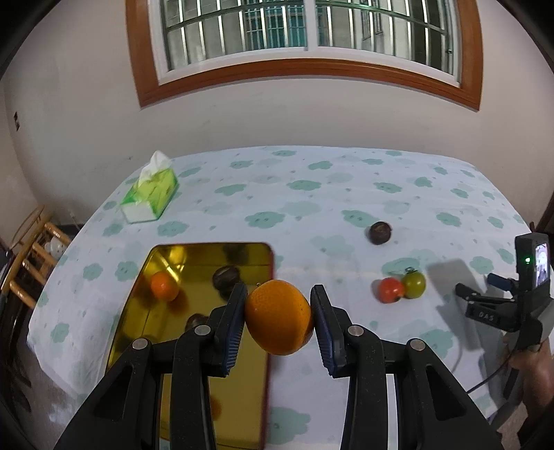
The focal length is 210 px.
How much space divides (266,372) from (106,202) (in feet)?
2.144

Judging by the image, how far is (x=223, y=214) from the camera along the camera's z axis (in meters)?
0.387

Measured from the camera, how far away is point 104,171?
945 millimetres

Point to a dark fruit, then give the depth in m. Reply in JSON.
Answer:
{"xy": [226, 279], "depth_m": 0.249}

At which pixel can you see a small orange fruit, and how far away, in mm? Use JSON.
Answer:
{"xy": [163, 286], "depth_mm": 235}

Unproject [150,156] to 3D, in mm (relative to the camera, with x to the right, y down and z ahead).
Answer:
(-642, -388, 877)

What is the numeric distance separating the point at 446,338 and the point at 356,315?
0.133 m

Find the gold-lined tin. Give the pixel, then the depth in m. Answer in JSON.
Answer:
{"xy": [194, 267], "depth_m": 0.297}

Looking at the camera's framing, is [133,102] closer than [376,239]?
No

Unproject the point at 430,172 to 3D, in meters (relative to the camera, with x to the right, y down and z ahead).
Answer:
(0.432, -0.177, 0.474)

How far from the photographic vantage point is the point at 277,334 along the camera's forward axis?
0.090 meters

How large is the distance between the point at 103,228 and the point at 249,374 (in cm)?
48.5

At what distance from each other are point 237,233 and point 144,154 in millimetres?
896

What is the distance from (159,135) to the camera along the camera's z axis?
80.1cm

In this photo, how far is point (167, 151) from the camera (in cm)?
85.7

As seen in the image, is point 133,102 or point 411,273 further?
point 133,102

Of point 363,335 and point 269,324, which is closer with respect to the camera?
point 363,335

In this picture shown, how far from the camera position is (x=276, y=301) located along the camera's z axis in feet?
0.317

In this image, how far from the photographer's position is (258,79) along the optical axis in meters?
0.632

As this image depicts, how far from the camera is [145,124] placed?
29.93 inches
